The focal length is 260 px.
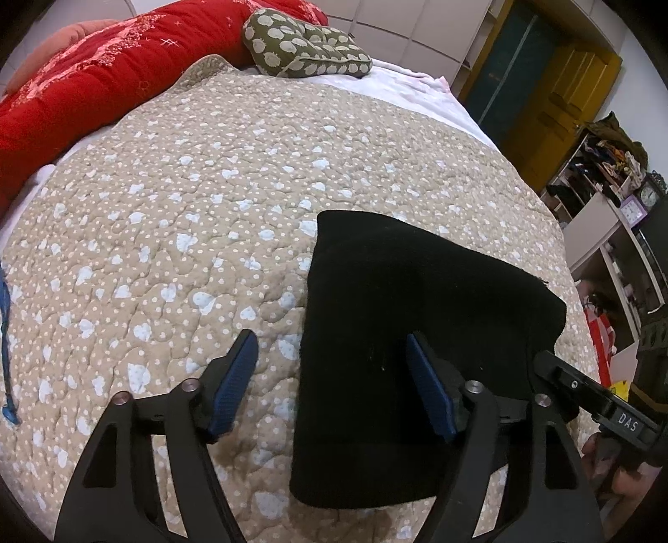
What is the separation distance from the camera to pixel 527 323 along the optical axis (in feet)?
0.461

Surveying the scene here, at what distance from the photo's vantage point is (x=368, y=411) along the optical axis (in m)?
0.101

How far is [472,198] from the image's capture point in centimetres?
31.7

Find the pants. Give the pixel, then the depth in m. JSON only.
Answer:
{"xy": [375, 306], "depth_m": 0.120}

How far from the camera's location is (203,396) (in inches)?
2.69

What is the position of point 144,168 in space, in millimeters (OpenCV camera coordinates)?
(-190, -107, 197)

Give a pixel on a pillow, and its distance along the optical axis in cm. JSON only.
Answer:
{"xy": [305, 54], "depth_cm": 41.6}

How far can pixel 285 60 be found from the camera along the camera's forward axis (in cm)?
40.8

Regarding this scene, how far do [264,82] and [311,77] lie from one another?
18.1cm

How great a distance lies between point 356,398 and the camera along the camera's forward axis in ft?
0.342

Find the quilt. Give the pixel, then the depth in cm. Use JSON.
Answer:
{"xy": [209, 209], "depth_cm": 18.8}

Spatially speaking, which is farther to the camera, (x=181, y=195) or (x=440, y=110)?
(x=440, y=110)

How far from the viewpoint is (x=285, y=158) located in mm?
253

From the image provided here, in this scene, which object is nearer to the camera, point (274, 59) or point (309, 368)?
point (309, 368)

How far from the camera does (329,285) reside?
13.1cm

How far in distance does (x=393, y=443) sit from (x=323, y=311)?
72 millimetres

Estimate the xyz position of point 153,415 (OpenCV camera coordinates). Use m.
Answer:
(-0.057, 0.046, 0.059)

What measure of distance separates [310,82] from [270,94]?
0.494 ft

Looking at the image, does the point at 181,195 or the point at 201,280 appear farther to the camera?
the point at 181,195

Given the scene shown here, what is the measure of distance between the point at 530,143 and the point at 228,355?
3249 millimetres

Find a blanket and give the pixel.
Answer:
(84, 92)
